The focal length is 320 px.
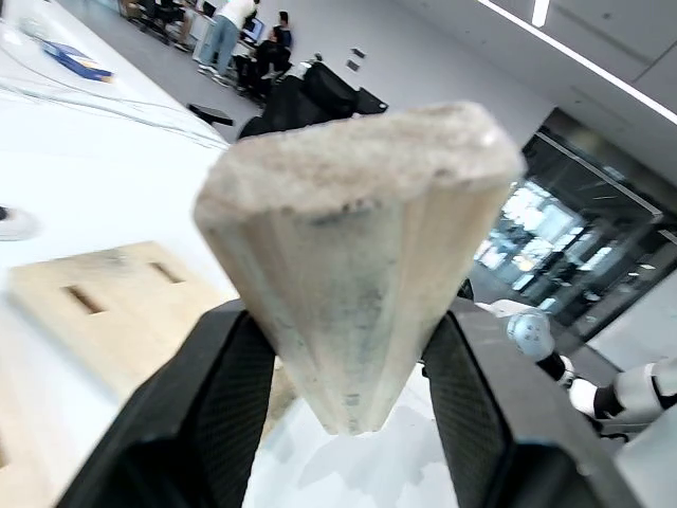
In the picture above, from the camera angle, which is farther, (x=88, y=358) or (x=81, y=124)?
(x=81, y=124)

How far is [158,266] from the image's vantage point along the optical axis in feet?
1.12

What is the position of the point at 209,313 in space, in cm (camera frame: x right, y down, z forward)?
(-3.1, 0.9, 7.4)

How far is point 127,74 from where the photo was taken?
81.8cm

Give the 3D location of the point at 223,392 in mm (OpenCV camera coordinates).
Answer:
(-24, 23, 62)

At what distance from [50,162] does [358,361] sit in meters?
0.53

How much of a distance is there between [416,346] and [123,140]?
2.209 ft

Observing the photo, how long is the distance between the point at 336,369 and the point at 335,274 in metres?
0.04

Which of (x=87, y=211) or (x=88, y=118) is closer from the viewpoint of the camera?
(x=87, y=211)

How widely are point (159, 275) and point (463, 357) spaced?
346mm

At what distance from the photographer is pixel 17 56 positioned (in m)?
0.57

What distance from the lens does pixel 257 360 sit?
78 mm

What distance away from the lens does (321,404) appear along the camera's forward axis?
4.24 inches

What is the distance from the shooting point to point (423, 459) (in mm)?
381

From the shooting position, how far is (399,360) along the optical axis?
83mm

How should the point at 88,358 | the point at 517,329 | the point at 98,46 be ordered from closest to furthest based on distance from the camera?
the point at 88,358 < the point at 517,329 < the point at 98,46

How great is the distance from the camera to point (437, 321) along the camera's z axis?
0.241 ft

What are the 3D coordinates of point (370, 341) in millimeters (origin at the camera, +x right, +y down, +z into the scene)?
(6, 14, 71)

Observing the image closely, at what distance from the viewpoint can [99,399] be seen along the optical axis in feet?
0.77

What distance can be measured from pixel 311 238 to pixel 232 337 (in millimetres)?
33

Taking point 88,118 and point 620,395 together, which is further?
point 88,118

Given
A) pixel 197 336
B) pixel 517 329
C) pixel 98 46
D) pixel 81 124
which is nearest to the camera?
pixel 197 336

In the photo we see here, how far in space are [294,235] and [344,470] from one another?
0.33 meters
